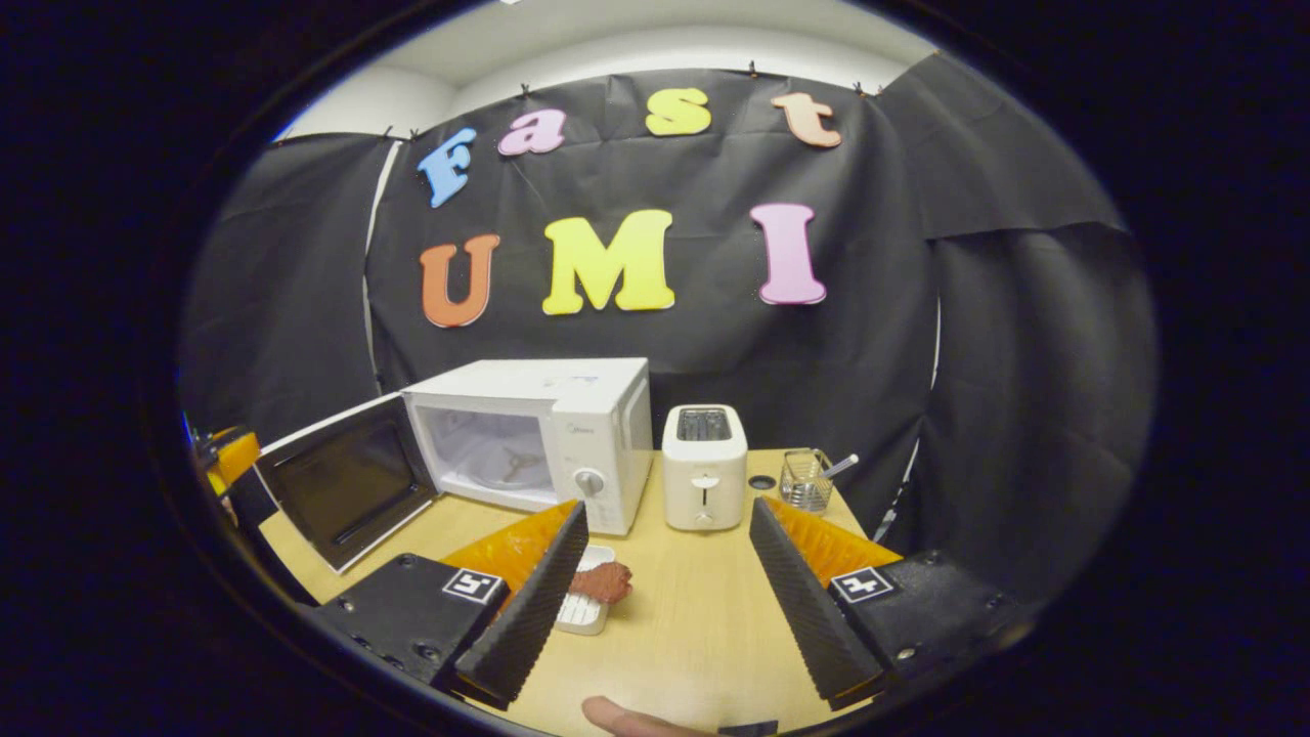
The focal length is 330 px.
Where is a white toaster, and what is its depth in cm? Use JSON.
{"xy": [702, 443], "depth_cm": 46.9}
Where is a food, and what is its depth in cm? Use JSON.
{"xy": [602, 584], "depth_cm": 27.9}
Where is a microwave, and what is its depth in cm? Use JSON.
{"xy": [553, 448], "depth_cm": 46.4}
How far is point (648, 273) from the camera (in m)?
0.82
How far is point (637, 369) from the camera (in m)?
0.63
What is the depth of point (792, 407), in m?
0.83
